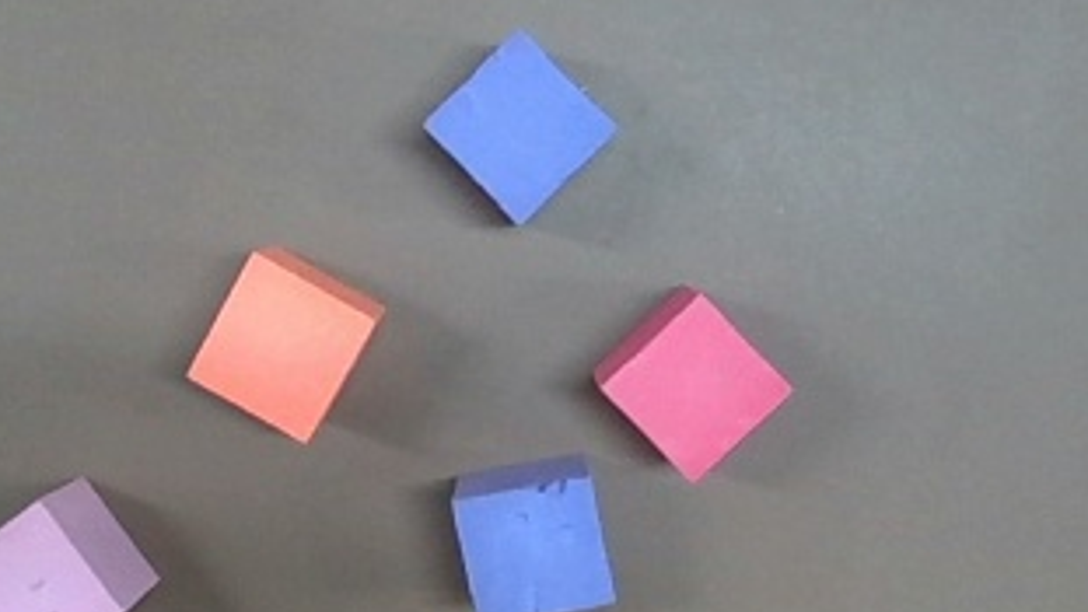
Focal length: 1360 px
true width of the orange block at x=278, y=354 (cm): 6.0
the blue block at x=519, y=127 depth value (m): 0.568
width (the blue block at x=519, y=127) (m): 0.058
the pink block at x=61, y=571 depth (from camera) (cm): 58.3
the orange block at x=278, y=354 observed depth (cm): 57.6
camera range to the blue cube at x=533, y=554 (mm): 591
